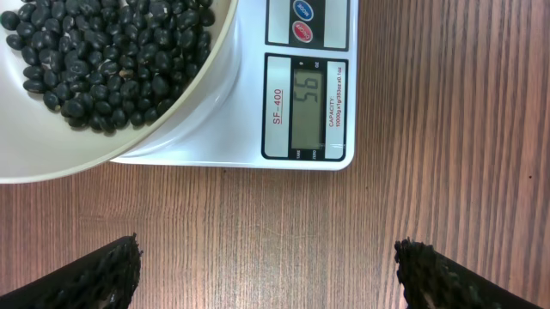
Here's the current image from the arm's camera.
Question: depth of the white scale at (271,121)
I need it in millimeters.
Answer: 178

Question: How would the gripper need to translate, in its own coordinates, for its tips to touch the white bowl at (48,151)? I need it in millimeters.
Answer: 107 left, 16 up and 47 forward

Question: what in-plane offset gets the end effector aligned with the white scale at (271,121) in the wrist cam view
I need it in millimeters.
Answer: 2 left and 13 up

